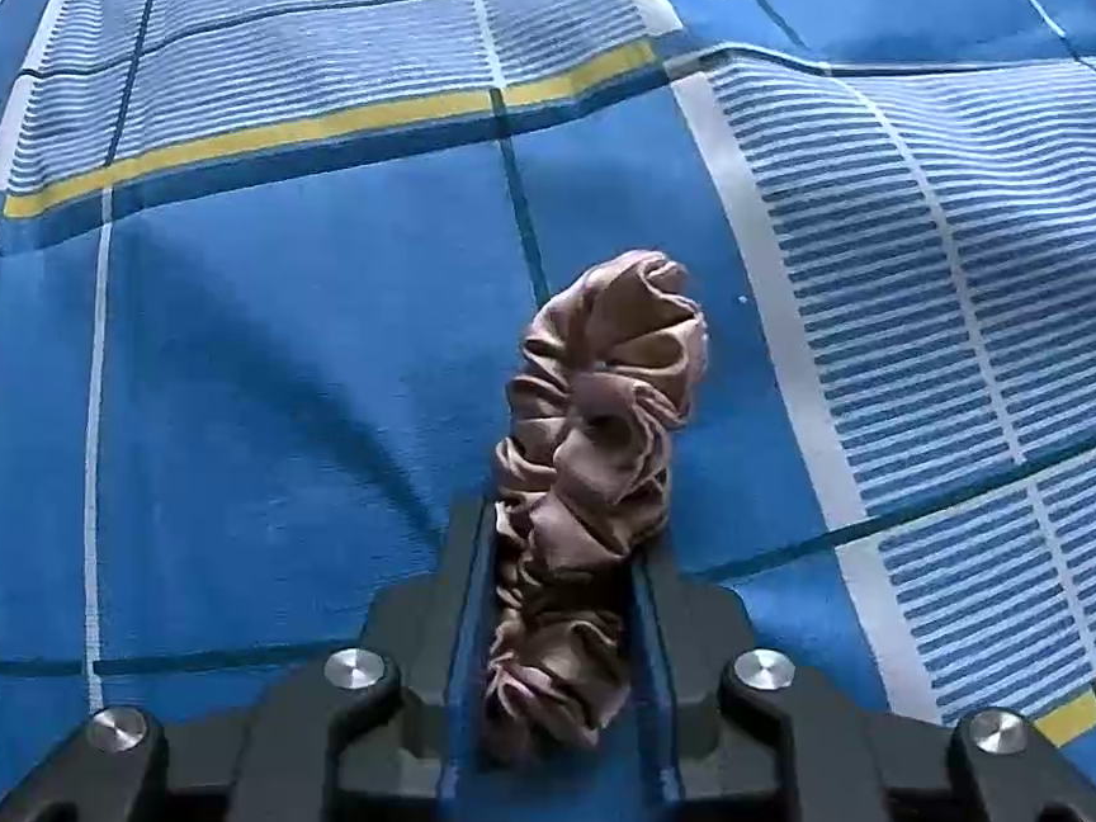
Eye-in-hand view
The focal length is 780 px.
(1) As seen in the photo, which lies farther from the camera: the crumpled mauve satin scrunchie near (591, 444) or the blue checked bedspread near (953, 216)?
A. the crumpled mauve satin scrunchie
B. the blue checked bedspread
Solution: B.
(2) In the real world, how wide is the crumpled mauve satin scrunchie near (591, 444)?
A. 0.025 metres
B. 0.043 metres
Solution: A.
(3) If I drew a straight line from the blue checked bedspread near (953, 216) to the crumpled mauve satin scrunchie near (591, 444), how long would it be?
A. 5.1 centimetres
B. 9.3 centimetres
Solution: B.
